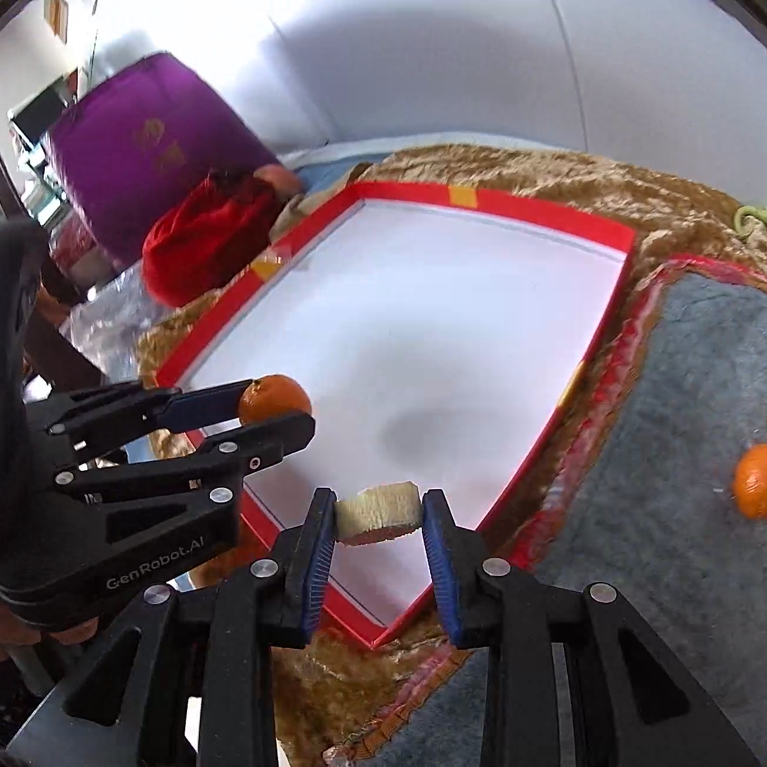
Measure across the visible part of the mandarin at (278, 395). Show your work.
Real size: about 3.2 cm
Edges: (238, 402), (306, 392)
Apparent size = sqrt((306 - 238)^2 + (402 - 392)^2) = 69 px
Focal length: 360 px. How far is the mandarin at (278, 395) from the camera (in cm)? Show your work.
Depth = focal length * real size / apparent size = 360 * 3.2 / 69 = 16.7 cm
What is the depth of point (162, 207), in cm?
36.1
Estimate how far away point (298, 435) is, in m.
0.154
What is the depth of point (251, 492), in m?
0.202
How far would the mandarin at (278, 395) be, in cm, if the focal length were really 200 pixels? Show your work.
Depth = focal length * real size / apparent size = 200 * 3.2 / 69 = 9.3 cm
